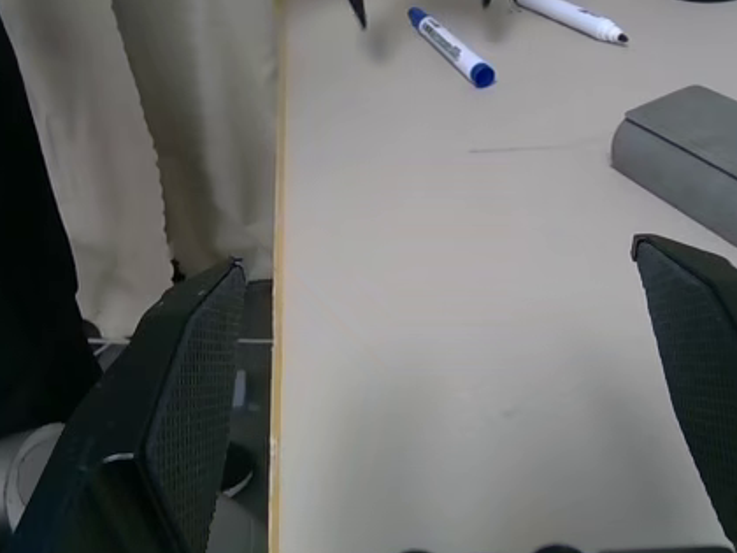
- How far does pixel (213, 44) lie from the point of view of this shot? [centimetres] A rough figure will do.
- Pixel (213, 44) sits about 111 centimetres away.
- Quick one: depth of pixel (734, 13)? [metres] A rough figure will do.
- 0.44 metres, roughly.
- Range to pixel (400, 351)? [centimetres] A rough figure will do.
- Depth: 26 centimetres.
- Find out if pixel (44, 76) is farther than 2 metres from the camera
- no
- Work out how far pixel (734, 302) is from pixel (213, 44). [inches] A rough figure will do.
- Just about 44 inches.
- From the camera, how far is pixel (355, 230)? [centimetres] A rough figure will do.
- It's 32 centimetres away.
